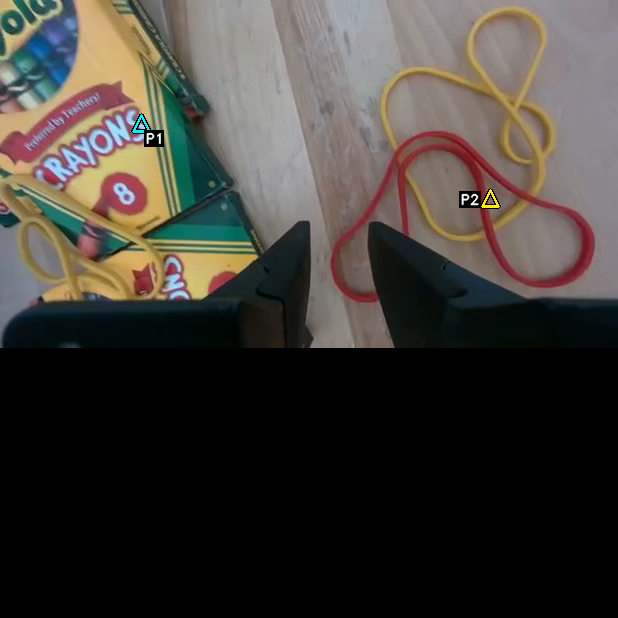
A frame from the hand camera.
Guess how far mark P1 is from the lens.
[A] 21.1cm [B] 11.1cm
[B]
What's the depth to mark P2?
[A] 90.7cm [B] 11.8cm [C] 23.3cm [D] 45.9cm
[B]
